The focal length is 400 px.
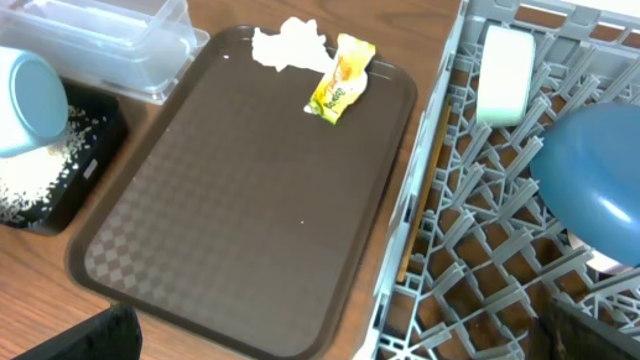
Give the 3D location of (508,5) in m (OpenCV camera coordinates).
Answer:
(0.239, -0.222, 0.505)

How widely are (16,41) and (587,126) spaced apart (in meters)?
0.69

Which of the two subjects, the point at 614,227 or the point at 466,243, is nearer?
the point at 614,227

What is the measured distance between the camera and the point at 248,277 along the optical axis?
423 millimetres

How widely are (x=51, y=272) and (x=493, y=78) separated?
0.51m

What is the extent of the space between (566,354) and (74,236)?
48.3 centimetres

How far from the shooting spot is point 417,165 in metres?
0.37

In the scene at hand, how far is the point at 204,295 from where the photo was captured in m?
0.41

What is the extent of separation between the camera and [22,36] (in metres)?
0.52

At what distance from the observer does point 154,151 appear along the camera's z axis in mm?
500

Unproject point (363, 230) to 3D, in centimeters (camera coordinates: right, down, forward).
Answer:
(4.8, 5.6, 44.3)

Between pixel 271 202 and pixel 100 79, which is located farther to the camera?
pixel 100 79

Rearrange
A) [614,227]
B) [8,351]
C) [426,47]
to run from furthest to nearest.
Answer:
1. [426,47]
2. [8,351]
3. [614,227]

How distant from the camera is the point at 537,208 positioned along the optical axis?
441 millimetres

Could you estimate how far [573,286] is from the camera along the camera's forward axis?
41.3 centimetres

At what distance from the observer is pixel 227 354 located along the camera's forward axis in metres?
0.39

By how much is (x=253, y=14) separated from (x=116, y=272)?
41.6 centimetres
